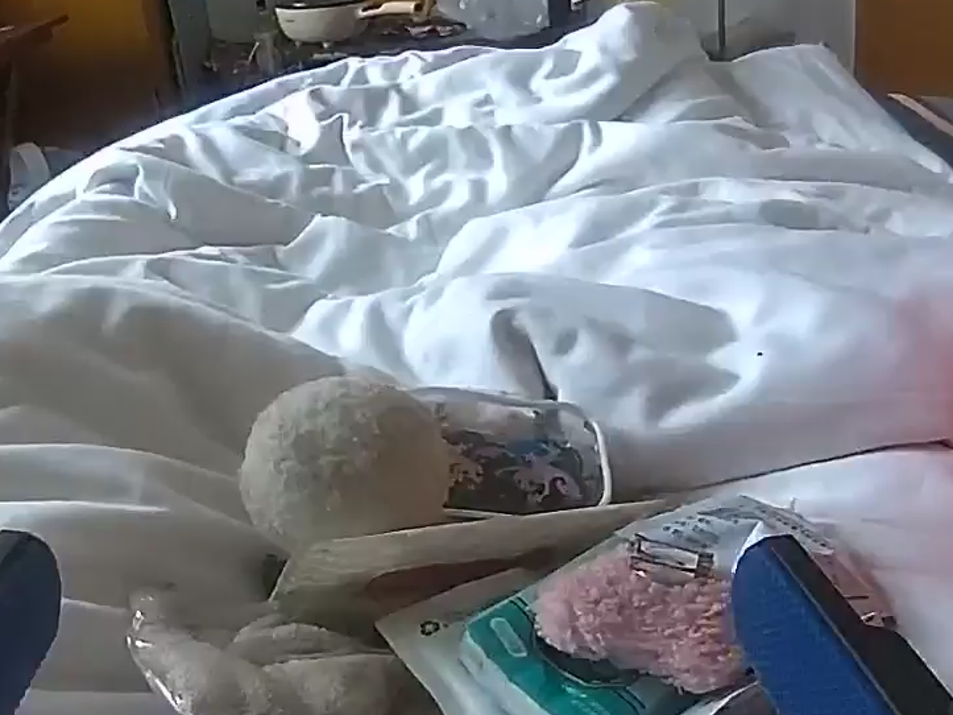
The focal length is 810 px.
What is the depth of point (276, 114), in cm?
97.9
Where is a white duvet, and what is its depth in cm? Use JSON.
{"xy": [721, 257], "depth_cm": 42.8}
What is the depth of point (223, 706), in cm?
18.3
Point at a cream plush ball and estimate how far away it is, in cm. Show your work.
Pixel: (340, 454)
Endpoints: (238, 478), (443, 439)
Size in the image = sqrt((443 - 238)**2 + (478 - 439)**2) = 209 px
True size ~ 7.0 cm
Depth = focal length * true size / size in the image = 810 * 7.0 / 209 = 27.1 cm
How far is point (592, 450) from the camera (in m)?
0.34
